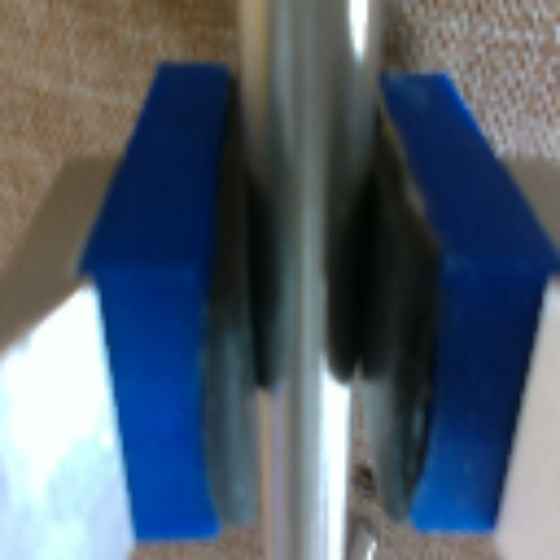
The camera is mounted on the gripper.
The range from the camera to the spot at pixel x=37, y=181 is 0.156m.
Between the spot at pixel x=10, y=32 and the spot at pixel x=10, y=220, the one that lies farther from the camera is the spot at pixel x=10, y=220.
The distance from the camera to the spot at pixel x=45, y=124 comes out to 0.147m.
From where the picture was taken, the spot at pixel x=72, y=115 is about 0.144m away.
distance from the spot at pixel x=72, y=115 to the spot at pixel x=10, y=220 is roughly 0.039m
